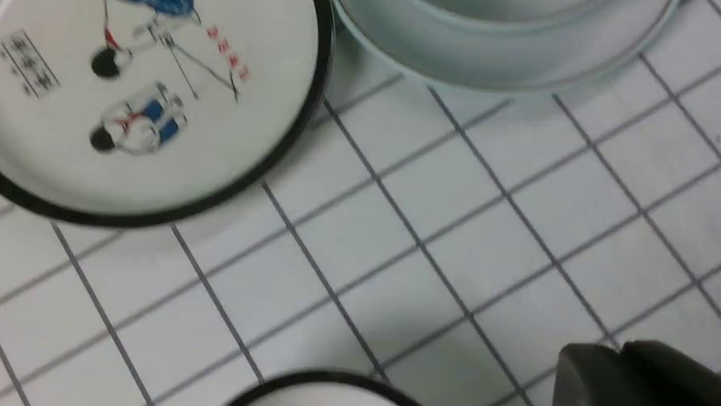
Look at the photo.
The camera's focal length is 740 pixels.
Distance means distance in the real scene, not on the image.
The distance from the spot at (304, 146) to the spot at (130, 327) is 4.7 inches.
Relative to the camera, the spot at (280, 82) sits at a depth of 14.1 inches.
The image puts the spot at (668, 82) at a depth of 14.7 inches.
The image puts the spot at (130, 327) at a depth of 13.3 inches.
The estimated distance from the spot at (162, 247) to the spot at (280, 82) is 3.9 inches.
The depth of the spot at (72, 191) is 13.5 inches.
